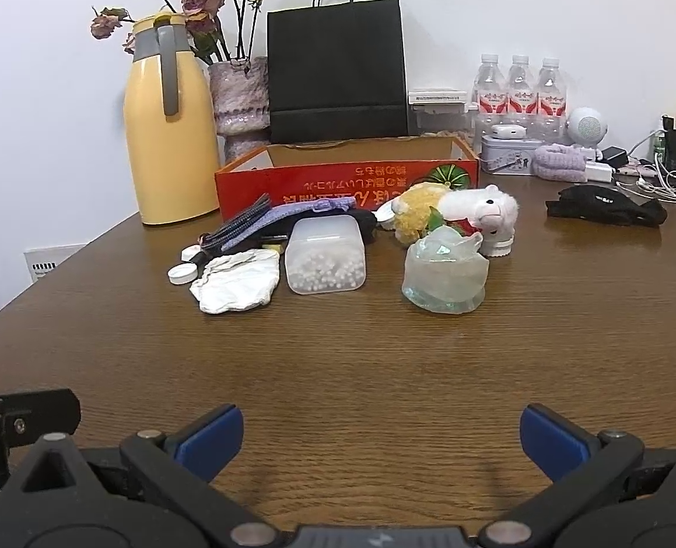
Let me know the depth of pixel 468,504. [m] That's 0.166 meters.
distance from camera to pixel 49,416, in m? It's 0.135 meters away.
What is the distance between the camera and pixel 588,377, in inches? Its depth is about 9.0 inches.
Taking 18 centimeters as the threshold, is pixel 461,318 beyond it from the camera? yes
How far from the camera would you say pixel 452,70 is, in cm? That's 77.0 centimeters.
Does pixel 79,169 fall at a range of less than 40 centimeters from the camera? no
